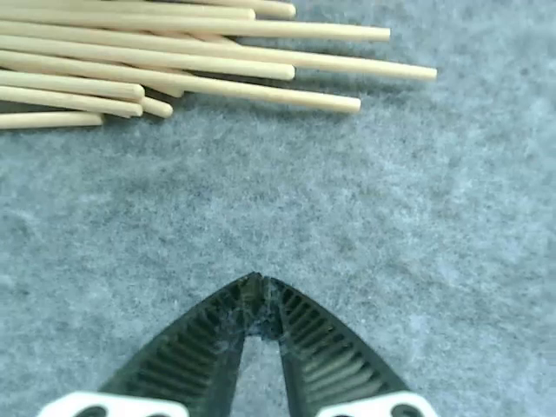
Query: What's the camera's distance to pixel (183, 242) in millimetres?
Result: 147
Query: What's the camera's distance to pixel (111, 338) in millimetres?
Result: 139
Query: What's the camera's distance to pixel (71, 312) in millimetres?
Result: 142
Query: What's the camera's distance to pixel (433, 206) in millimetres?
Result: 148
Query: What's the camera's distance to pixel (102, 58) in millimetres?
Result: 159
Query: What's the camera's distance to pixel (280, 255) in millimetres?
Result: 145
